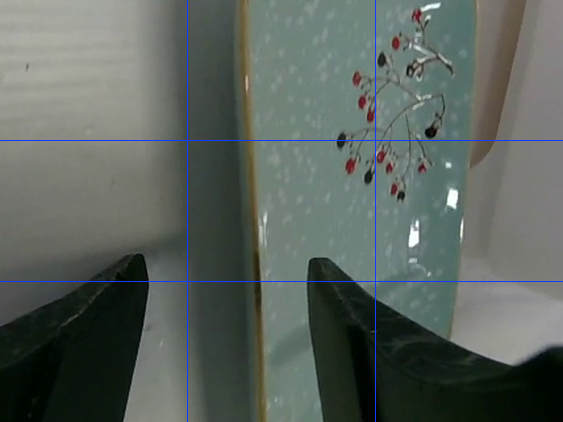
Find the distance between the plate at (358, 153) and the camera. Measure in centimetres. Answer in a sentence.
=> The camera is 20.4 cm from the plate at (358, 153).
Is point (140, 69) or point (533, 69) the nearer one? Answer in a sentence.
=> The nearer one is point (140, 69).
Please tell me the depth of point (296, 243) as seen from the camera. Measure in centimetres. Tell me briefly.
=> Roughly 18.5 cm from the viewpoint.
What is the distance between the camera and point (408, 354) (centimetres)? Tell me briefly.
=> Roughly 7.9 cm from the viewpoint.
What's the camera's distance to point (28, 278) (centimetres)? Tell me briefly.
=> 12.4 cm or so.
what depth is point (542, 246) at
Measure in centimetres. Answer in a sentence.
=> It's 26.9 cm away.
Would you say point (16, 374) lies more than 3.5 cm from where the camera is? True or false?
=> True.
